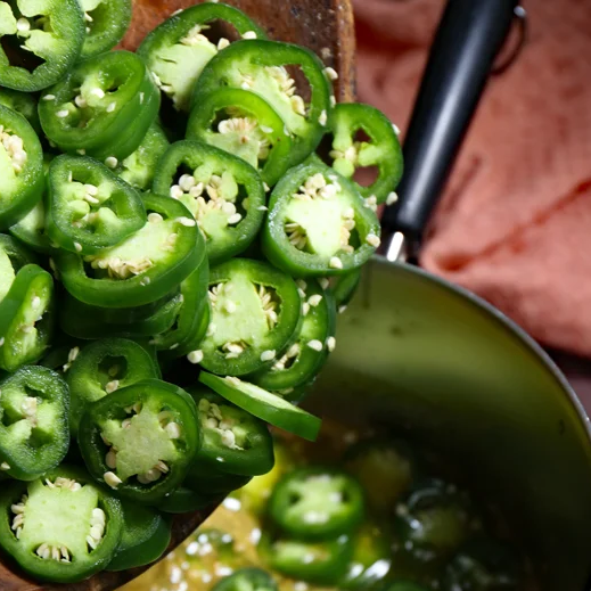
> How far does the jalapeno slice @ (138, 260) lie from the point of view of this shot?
Estimated at 35.7 centimetres.
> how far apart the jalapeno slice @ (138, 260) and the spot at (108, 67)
About 5.0 centimetres.
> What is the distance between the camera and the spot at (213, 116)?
The depth is 38.3 centimetres.
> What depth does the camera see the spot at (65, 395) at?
I'd say 36.4 centimetres.
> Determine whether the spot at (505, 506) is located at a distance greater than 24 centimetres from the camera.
Yes
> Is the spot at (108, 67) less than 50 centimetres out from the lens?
Yes
